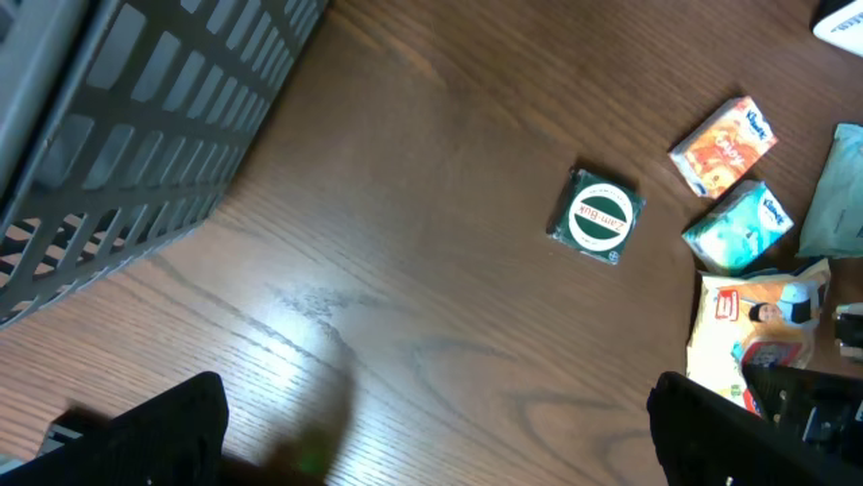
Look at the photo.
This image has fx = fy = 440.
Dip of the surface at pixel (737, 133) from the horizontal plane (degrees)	1
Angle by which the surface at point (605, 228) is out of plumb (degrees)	88
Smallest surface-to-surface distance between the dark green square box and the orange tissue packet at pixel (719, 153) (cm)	4
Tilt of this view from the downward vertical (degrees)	8
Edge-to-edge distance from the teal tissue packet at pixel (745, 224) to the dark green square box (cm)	5
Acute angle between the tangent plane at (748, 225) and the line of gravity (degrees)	87
